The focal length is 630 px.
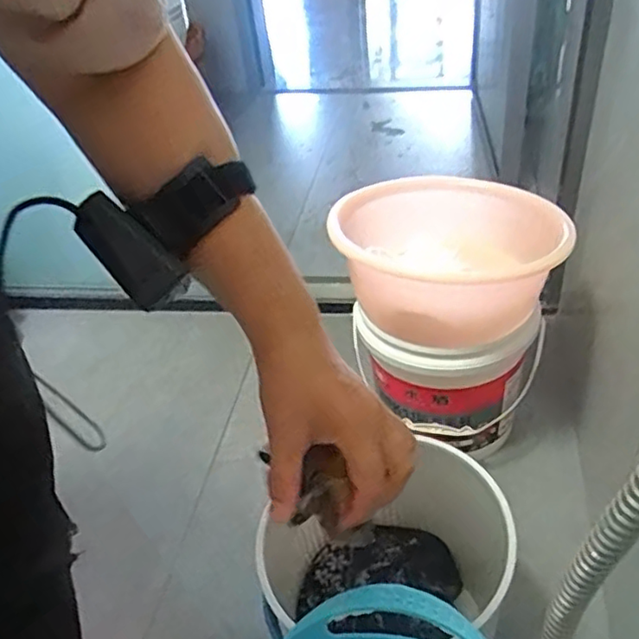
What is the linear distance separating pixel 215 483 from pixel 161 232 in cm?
78.8

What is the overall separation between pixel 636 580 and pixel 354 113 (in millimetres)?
1898

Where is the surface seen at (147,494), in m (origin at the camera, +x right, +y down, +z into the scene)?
(-0.298, 0.305, 1.109)

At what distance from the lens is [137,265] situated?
0.38 metres

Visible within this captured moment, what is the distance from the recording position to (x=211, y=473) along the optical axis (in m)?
1.11

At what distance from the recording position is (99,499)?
1.11m

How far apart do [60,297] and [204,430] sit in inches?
16.68

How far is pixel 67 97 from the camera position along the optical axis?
0.38 metres

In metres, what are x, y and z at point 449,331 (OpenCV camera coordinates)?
(0.168, 0.016, 0.802)

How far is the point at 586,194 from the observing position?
3.222ft

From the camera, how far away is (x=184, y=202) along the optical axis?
1.271ft

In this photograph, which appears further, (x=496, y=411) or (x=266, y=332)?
(x=496, y=411)

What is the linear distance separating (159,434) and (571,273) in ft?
2.67

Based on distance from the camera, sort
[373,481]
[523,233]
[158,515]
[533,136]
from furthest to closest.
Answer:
[533,136]
[158,515]
[523,233]
[373,481]

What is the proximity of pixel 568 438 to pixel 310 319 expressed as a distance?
2.362ft

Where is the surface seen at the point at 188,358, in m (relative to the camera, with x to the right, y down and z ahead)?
(-0.247, 0.076, 1.223)

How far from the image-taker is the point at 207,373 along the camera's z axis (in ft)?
3.93

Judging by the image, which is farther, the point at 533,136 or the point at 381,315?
the point at 533,136

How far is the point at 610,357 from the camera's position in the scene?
839 millimetres

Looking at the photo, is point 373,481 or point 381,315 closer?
point 373,481

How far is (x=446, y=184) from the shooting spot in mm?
925

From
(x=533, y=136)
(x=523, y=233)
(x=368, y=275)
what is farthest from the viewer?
(x=533, y=136)

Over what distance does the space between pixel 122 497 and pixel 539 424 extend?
72.5 cm
